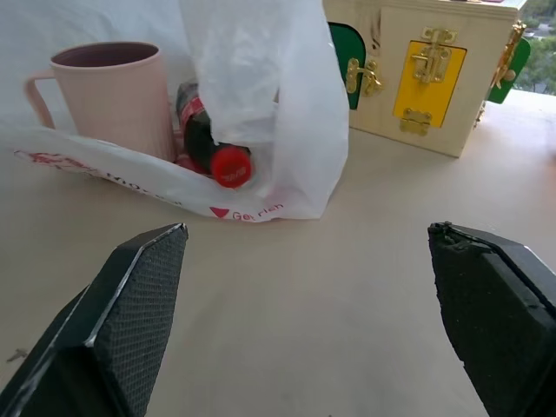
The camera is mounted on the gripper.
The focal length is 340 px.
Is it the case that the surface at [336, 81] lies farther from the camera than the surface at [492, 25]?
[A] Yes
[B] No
B

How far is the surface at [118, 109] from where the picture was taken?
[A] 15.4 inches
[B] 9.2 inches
B

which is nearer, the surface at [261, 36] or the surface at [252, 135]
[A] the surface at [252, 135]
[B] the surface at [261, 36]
B

